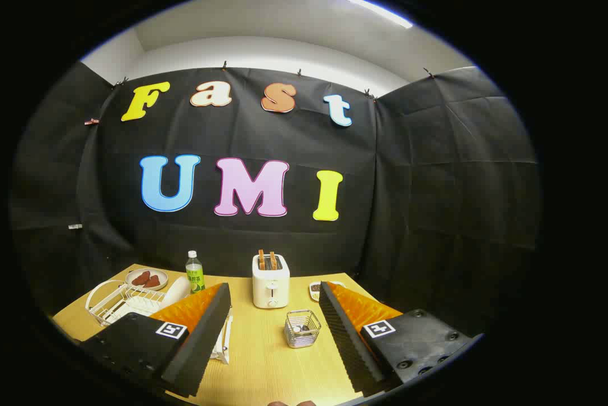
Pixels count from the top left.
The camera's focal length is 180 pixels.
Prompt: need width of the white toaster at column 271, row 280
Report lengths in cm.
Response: About 11.8cm

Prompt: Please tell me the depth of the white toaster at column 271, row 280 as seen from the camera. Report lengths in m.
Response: About 0.521m

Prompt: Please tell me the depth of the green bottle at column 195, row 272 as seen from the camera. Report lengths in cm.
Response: About 54.4cm

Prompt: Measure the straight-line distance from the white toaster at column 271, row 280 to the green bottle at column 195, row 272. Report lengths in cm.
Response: About 25.9cm

